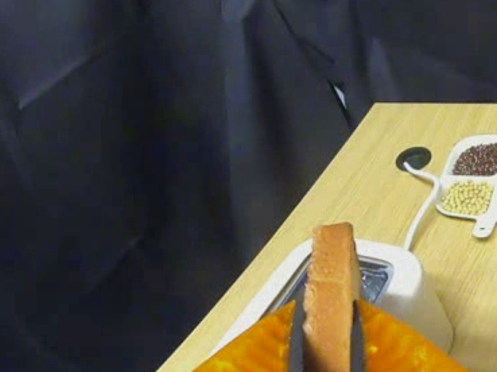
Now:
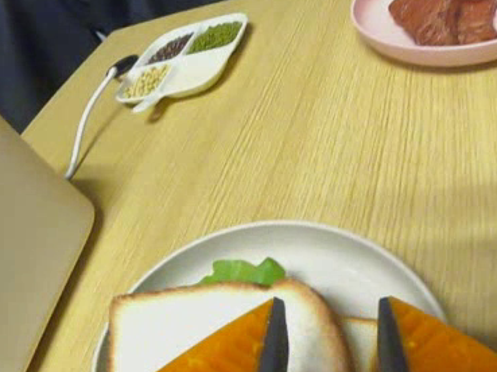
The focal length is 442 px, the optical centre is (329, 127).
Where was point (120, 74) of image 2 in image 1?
[418, 172]
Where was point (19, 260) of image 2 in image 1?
out of view
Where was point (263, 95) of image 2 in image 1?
out of view
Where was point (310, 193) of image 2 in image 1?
out of view
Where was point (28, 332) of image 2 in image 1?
out of view
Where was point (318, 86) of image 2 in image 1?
out of view
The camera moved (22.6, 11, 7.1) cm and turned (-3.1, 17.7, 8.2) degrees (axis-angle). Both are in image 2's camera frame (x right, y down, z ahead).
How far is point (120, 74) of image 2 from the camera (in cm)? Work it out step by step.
In image 1: (418, 172)
Lens distortion: too large to triangulate
Estimated depth ≈ 54.8 cm
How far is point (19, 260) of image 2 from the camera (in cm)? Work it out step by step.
In image 1: out of view, so can't triangulate
Estimated depth ≈ 24.0 cm
